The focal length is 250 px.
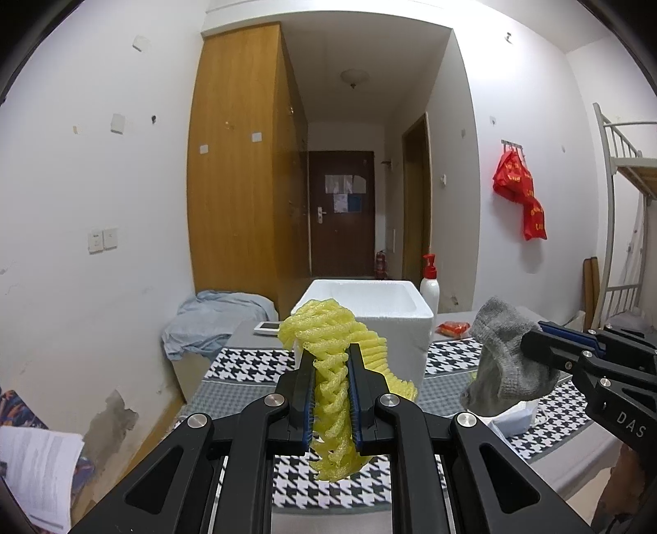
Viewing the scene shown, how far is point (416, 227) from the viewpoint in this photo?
2.847m

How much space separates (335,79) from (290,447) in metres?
3.056

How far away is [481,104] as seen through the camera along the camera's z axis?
1.120 meters

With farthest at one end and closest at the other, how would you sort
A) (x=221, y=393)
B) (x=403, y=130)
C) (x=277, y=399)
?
(x=403, y=130)
(x=221, y=393)
(x=277, y=399)

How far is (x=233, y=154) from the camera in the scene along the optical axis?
1.330 metres

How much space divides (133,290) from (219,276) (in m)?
0.653

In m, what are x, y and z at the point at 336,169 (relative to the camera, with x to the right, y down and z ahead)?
(0.089, -1.843, 3.720)

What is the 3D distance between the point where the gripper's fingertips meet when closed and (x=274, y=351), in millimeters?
432

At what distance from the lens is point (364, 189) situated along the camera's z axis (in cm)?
380.4

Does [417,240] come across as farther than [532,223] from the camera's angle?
Yes

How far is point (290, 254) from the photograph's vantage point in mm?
2134

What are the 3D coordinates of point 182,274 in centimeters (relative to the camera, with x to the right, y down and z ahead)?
(-93.4, -7.2, 140.7)

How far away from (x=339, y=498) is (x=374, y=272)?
3935 mm

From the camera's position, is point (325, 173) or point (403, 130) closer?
point (403, 130)

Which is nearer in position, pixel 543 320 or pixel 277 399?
pixel 277 399

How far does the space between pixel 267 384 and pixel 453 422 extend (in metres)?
0.408

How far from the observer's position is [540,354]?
0.110m

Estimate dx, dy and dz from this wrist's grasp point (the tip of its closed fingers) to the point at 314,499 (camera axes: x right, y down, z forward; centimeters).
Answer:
(-1.7, 20.1, 7.4)

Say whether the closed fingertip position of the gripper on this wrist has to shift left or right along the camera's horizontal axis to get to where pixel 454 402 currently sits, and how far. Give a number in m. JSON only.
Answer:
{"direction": "right", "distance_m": 0.203}

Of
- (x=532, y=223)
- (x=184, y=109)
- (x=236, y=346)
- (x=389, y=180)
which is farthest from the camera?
(x=389, y=180)

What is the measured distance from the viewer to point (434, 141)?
1.835 metres

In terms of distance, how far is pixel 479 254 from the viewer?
139.8 centimetres

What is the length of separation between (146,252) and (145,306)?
0.270 metres

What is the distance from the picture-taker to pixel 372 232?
399.5 centimetres

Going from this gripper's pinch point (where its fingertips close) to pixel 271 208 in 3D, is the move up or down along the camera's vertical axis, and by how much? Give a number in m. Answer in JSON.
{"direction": "up", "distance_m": 0.498}

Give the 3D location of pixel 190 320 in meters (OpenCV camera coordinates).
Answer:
(-0.775, 0.189, 1.242)

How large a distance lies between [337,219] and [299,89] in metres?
2.110
